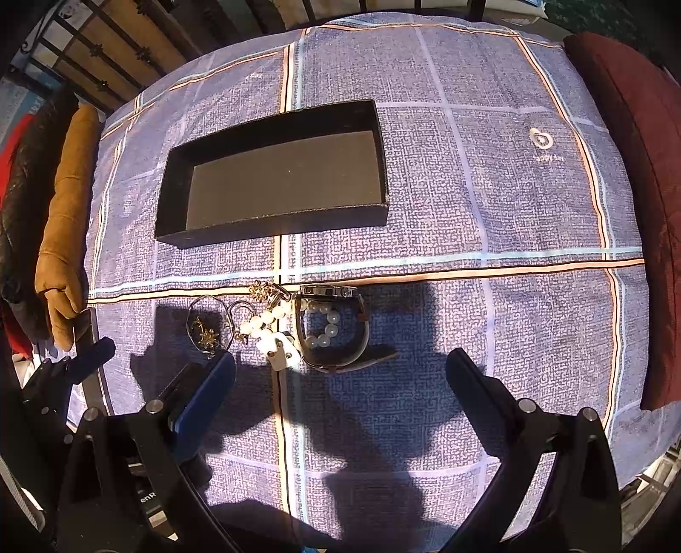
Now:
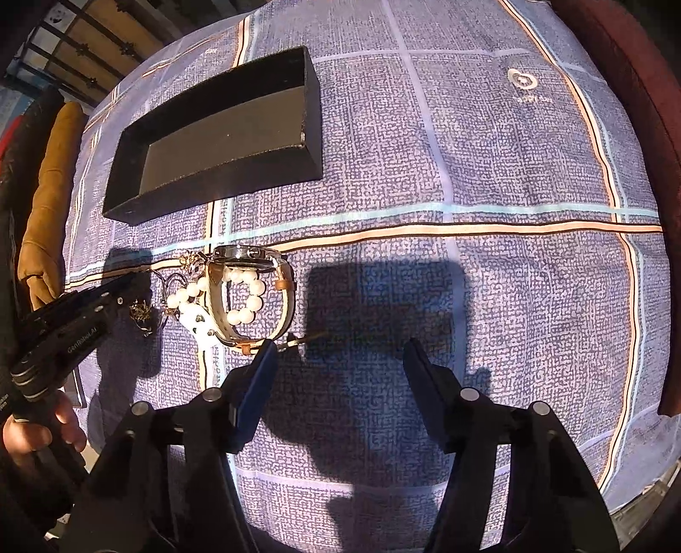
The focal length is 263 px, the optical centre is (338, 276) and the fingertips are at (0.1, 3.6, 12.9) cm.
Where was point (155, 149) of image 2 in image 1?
[202, 171]
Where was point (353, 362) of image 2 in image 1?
[416, 374]
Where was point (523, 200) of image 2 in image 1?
[535, 246]
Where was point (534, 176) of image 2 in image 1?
[545, 226]
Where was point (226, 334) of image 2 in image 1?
[309, 357]
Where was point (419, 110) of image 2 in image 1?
[462, 169]
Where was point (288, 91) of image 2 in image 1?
[347, 135]
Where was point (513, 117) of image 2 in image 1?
[532, 176]
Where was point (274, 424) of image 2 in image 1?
[347, 428]
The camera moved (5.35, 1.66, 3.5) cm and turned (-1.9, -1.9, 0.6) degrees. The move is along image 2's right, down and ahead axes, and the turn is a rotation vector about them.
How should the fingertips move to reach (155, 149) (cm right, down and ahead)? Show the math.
Match in image 1: (202, 171)
Lens distortion: too large to triangulate
Depth ≈ 19.8 cm
Right of the camera ≈ -19.0 cm
Down from the camera ≈ -13.2 cm
From the fingertips = (right, down, depth) - fingertips = (-19.0, -13.2, 19.8) - (0.1, 3.6, 12.9) = (-19.1, -16.8, 6.9) cm
Would the fingertips close on that exact spot? no
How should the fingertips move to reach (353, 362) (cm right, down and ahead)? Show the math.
Match in image 1: (416, 374)
Lens distortion: too large to triangulate
Depth ≈ 13.7 cm
Right of the camera ≈ 0.8 cm
Down from the camera ≈ 4.7 cm
From the fingertips = (right, down, depth) - fingertips = (0.8, 4.7, 13.7) - (0.1, 3.6, 12.9) = (0.7, 1.1, 0.8) cm
Would the fingertips close on that exact spot? maybe
